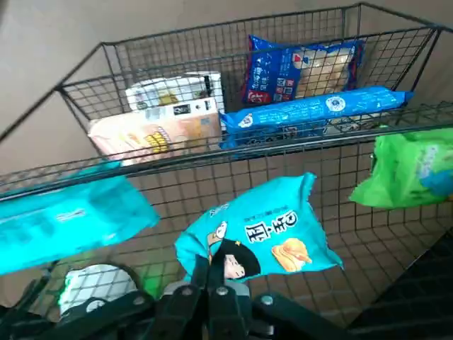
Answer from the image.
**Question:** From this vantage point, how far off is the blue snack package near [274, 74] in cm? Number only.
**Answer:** 44.8

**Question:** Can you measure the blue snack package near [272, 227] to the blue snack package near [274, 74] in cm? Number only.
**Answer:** 36.1

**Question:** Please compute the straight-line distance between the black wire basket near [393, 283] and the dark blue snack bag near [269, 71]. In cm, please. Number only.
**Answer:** 62.4

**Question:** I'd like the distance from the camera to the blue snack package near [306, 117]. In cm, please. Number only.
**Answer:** 32.4

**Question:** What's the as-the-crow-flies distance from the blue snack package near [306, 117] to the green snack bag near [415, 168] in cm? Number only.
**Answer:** 18.2

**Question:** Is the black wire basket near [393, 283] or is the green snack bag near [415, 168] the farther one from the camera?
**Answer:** black wire basket

